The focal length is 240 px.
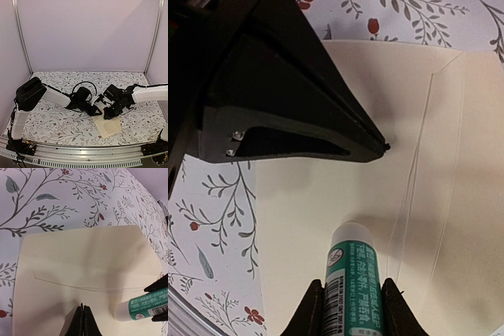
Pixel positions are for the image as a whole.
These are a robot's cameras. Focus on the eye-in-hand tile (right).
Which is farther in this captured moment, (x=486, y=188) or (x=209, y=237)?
(x=209, y=237)

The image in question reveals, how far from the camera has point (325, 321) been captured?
67 millimetres

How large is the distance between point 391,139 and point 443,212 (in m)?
0.047

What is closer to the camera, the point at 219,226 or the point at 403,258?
the point at 403,258

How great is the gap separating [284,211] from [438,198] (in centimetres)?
8.6

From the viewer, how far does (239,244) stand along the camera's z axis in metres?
0.151

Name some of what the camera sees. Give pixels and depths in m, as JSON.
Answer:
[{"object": "glue stick", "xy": [350, 255], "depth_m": 0.094}]

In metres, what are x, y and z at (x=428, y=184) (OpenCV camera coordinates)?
(0.047, 0.008, 0.114)

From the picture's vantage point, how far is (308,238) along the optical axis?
13.5 cm

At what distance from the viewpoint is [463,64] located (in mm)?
101

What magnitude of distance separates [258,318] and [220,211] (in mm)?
93

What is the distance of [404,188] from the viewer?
117 mm

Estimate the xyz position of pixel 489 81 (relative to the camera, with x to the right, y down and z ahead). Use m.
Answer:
(0.077, -0.044, 0.099)

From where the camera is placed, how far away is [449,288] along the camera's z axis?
11.8 cm

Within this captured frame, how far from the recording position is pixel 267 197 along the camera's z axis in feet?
0.453

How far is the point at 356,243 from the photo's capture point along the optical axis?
10.2cm

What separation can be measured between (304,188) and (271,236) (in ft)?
0.135

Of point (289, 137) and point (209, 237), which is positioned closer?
point (289, 137)
